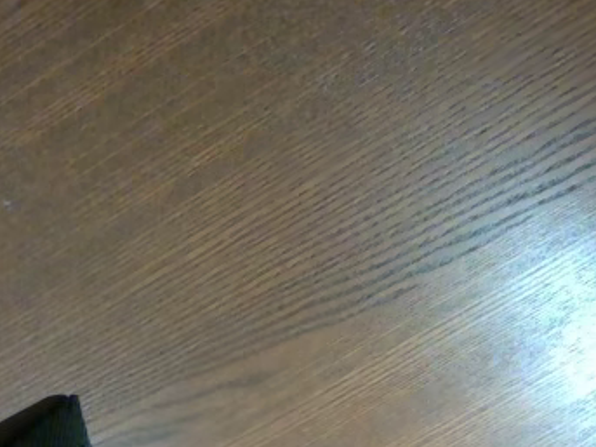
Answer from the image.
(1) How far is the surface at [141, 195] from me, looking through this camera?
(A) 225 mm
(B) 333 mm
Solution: (A)
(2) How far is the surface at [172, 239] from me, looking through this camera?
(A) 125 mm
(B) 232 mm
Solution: (B)
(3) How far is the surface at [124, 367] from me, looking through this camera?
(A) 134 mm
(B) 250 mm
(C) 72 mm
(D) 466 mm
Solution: (B)
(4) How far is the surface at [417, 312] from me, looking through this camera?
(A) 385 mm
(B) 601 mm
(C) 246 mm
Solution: (C)
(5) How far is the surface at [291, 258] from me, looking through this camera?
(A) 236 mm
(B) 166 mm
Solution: (A)
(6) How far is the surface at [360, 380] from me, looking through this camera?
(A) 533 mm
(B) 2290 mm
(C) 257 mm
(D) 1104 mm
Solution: (C)
